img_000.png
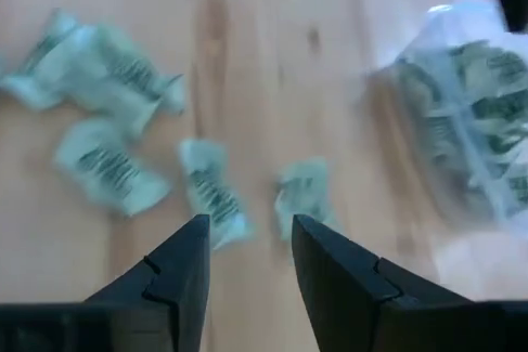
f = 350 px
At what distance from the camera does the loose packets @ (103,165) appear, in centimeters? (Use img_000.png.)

roughly 16.2 centimetres

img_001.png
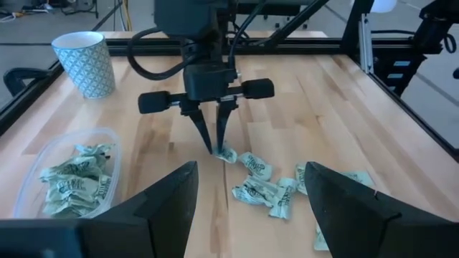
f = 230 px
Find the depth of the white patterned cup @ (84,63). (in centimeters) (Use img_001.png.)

roughly 40.1 centimetres

